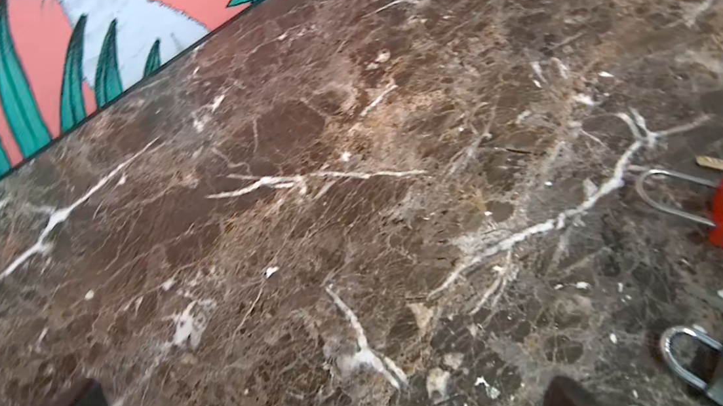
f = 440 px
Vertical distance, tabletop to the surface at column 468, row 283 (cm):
0.0
